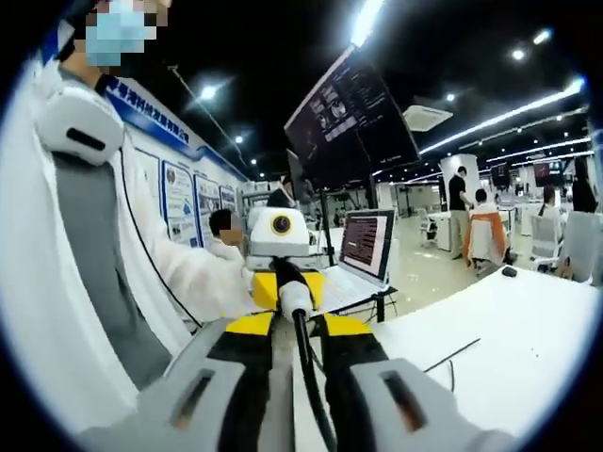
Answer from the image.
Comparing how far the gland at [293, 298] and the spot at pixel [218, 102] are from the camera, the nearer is the gland at [293, 298].
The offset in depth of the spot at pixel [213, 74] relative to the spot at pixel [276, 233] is 1294 mm.
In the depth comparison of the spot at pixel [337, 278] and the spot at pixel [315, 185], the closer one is the spot at pixel [337, 278].
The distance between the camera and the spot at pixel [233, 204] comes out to 3641 mm.
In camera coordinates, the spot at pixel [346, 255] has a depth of 813 mm.
